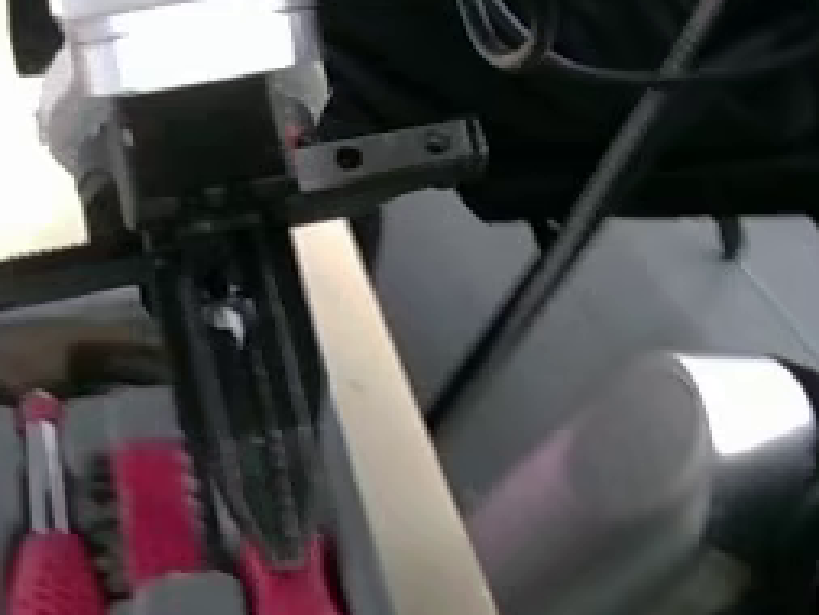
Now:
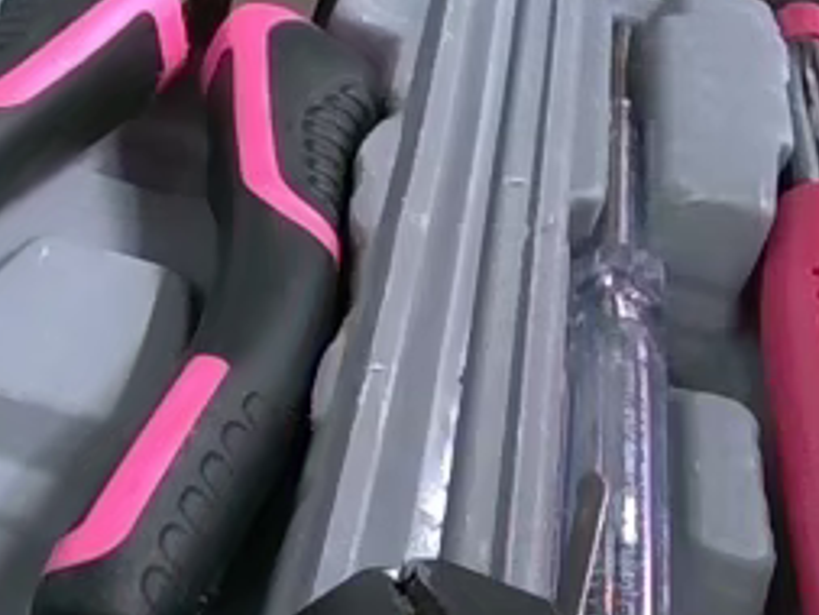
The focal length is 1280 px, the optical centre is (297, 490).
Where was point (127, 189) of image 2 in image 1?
out of view
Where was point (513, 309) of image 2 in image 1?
out of view
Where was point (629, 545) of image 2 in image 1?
out of view
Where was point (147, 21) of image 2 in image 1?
out of view
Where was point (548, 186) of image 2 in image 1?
out of view
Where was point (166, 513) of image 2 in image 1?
out of view
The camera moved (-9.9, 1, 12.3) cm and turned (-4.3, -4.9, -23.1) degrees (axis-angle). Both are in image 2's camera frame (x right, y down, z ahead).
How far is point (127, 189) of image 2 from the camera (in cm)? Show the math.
Same point in image 1: out of view, so can't triangulate
Depth by eye ≈ 15.3 cm
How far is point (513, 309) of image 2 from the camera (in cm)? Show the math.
Same point in image 1: out of view, so can't triangulate
Depth by eye ≈ 13.2 cm
